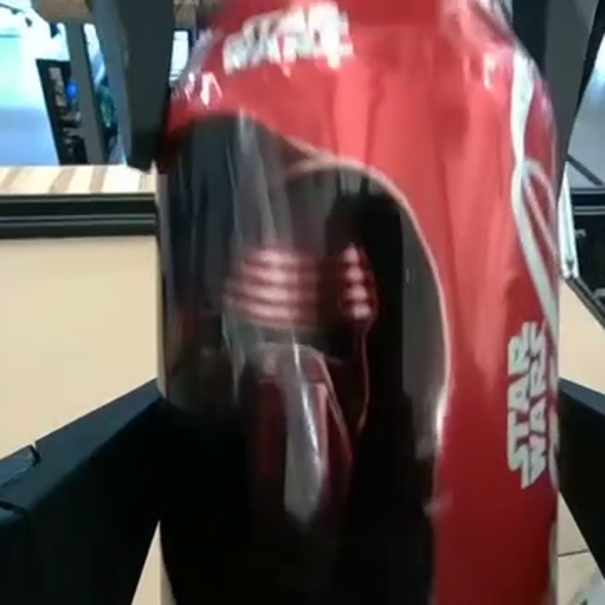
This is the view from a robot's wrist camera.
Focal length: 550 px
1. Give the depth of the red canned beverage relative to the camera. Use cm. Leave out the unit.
7.0
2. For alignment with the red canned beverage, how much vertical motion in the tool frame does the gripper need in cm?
3.8 up
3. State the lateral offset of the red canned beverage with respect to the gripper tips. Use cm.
0.4 to the left
